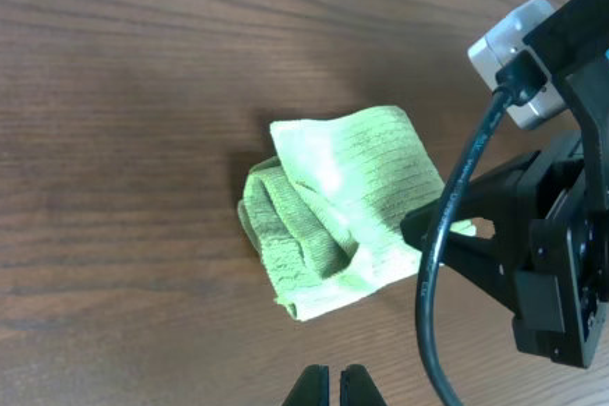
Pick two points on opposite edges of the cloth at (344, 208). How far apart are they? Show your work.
True span ≈ 11.6 cm
Endpoints: (304, 120), (380, 286)
Span in pixels = √((380 - 304)² + (286 - 120)²) = 183 px
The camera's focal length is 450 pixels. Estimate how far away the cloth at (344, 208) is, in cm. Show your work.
Distance from the camera = focal length · true span / span in pixels = 450 · 11.6 / 183 = 28.5 cm
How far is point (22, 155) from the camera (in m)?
0.268
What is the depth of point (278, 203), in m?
0.270
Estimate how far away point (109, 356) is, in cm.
25.4
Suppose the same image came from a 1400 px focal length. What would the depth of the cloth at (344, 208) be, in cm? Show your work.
Distance from the camera = focal length · true span / span in pixels = 1400 · 11.6 / 183 = 88.7 cm
